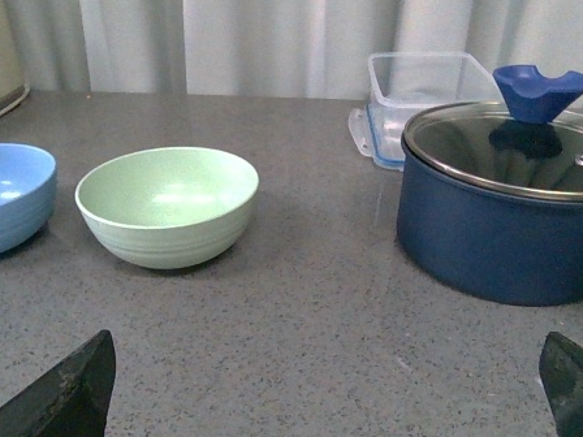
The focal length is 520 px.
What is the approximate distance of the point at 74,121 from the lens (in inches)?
26.78

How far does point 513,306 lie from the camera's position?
35.9cm

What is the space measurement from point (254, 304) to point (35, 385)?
278 millimetres

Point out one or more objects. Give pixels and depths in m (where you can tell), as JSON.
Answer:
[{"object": "glass lid", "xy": [528, 150]}, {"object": "dark blue pot", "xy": [522, 216], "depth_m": 0.321}]

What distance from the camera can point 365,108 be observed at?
0.73 m

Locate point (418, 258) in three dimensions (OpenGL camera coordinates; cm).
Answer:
(9.5, -3.0, -39.2)

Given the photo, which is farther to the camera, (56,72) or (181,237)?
(56,72)

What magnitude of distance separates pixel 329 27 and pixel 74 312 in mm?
539

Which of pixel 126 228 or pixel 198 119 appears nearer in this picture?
pixel 126 228

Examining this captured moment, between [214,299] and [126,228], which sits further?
[214,299]

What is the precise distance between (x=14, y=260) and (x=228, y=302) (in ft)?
0.59

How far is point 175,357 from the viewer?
31.0 cm

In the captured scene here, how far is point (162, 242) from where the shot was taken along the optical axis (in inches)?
13.48

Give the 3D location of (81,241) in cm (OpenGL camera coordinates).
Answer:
(-17.4, -1.9, -42.2)

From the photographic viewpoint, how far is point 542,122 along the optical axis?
1.183 feet

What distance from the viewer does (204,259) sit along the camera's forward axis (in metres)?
0.37

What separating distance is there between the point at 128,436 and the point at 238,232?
0.538 feet

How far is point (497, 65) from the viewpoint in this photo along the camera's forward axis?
0.76m
